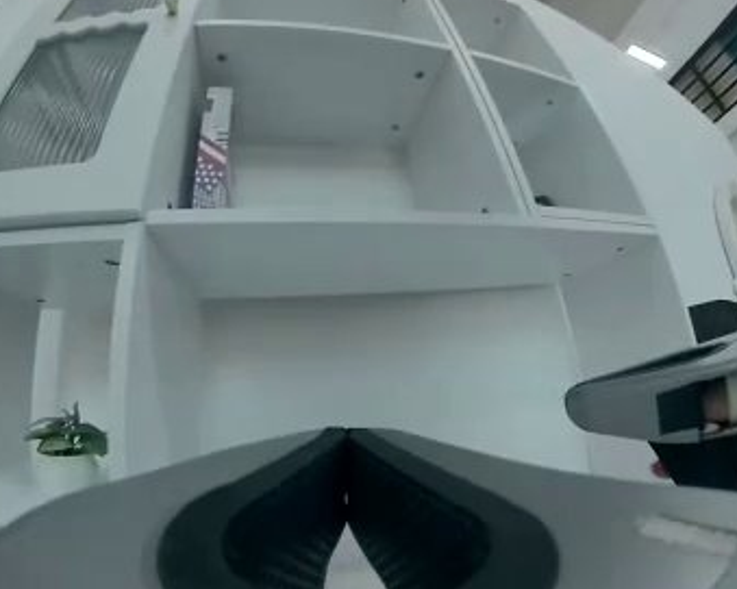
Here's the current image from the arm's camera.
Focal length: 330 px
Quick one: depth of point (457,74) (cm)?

Somewhere near 43.4 centimeters.

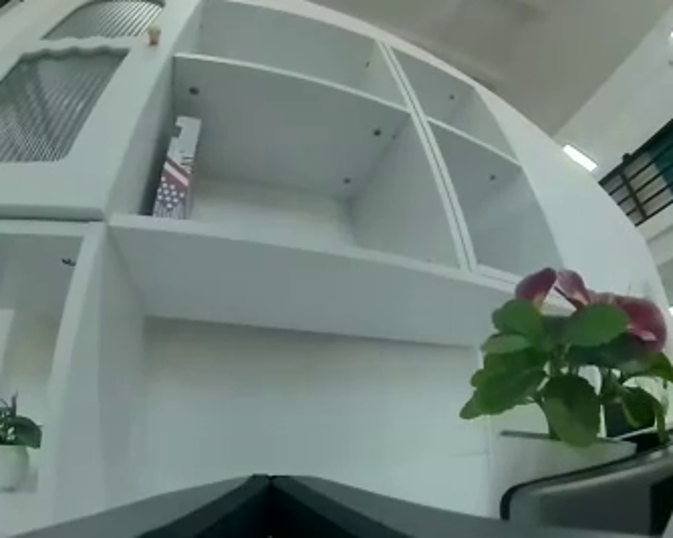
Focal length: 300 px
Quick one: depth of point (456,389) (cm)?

Somewhere near 60.7 centimeters.

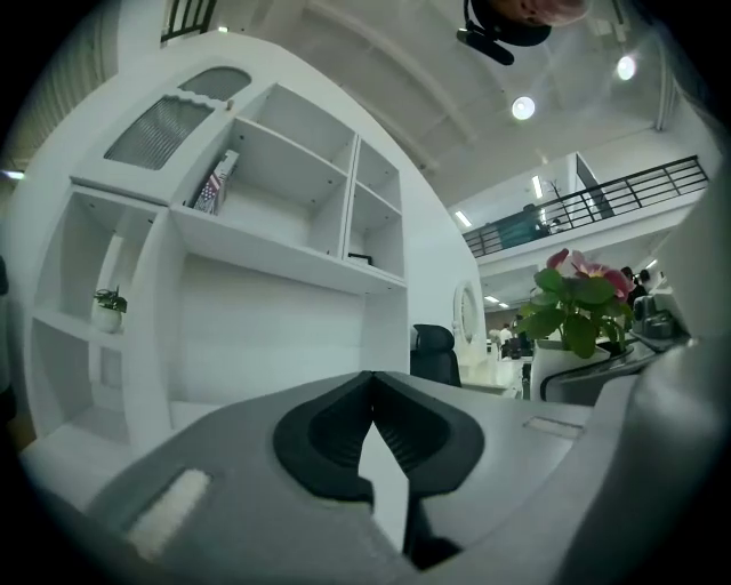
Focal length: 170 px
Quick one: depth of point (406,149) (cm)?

Somewhere near 368.9 centimeters.

